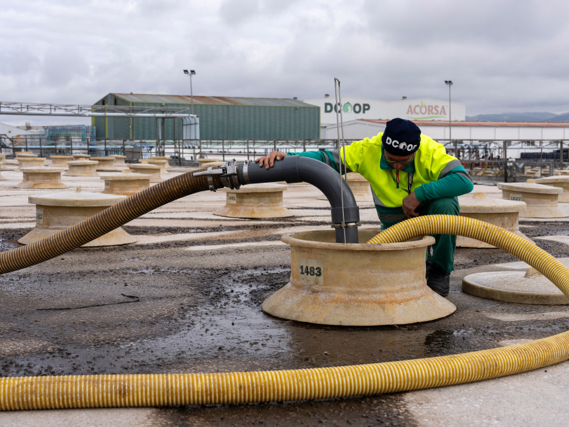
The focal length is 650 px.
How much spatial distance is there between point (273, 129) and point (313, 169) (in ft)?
176

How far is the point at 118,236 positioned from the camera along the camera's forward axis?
8.13m

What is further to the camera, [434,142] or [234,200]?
[234,200]

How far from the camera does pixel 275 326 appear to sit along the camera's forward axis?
4.35 metres

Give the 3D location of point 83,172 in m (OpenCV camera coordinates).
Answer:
(-7.20, -1.46, 23.37)

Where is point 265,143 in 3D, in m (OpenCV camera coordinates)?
(-1.23, -4.49, 41.66)

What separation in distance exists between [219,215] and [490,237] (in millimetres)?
7076

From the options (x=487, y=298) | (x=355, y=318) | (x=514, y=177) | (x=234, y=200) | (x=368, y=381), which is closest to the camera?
(x=368, y=381)

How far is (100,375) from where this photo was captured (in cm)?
311

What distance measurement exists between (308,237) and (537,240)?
182 inches

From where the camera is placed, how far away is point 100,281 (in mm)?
5907

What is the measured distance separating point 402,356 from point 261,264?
3.25 m

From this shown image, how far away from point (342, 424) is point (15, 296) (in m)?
3.42

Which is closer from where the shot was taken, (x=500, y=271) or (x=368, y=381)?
(x=368, y=381)

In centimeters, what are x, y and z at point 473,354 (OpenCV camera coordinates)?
(98, 73, 337)

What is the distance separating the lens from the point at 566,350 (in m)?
3.57

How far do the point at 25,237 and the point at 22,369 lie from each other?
16.6ft

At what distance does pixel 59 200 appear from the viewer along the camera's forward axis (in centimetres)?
771

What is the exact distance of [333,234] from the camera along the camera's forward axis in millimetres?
5275

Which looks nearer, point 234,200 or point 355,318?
point 355,318

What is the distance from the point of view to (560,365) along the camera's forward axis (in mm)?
3531

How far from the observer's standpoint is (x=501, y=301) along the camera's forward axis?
5.11 m

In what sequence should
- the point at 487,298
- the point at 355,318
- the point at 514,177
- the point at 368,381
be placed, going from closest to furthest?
the point at 368,381 → the point at 355,318 → the point at 487,298 → the point at 514,177
